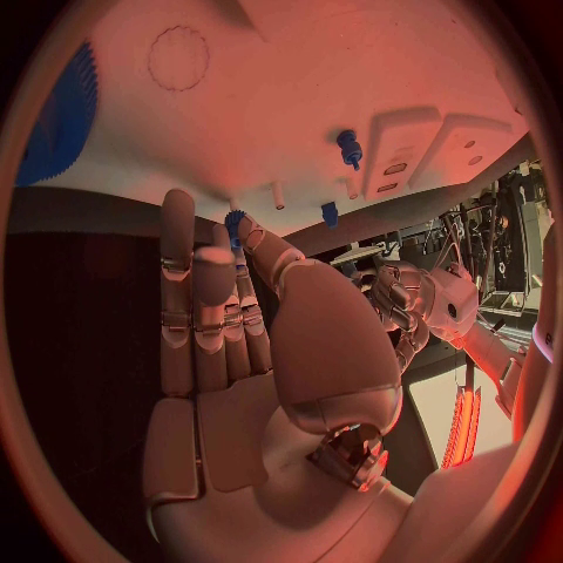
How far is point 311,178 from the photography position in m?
0.129

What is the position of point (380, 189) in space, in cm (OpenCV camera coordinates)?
(11.9, -8.5, 14.8)

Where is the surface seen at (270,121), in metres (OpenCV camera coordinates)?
(-0.004, -0.067, 0.067)

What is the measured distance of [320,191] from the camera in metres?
0.154

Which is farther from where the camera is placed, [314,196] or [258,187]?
[314,196]

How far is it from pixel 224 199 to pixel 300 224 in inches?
5.56

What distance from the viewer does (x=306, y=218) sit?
0.729 ft

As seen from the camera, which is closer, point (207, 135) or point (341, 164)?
point (207, 135)

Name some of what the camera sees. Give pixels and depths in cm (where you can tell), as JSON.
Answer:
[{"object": "blue peg", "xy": [348, 147], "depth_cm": 8.1}, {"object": "large blue gear", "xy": [53, 119]}]

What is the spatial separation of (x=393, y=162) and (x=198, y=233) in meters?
0.217

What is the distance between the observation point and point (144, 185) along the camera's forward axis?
75 mm

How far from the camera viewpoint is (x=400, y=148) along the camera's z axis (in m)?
0.081

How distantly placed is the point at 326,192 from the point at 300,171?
0.181 feet

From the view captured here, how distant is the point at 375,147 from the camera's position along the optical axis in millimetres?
86

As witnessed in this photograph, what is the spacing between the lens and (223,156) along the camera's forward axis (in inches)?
3.25

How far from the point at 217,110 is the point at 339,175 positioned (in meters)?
0.114

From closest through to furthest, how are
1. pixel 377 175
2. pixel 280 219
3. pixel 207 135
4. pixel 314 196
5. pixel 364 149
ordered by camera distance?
pixel 207 135, pixel 364 149, pixel 377 175, pixel 314 196, pixel 280 219

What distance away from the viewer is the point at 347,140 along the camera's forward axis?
3.16 inches
